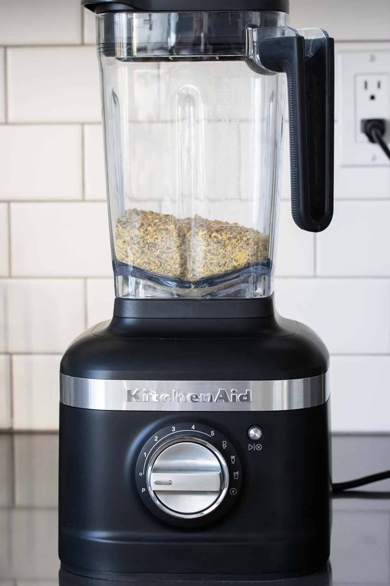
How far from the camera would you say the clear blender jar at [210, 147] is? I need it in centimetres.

78.5 centimetres

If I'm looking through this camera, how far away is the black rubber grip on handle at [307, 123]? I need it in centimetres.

71.9 centimetres

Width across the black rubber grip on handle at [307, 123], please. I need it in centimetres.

3.1 centimetres

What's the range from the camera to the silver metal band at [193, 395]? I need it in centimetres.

70.9 centimetres

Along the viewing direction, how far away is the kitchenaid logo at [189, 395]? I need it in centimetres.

70.9 centimetres

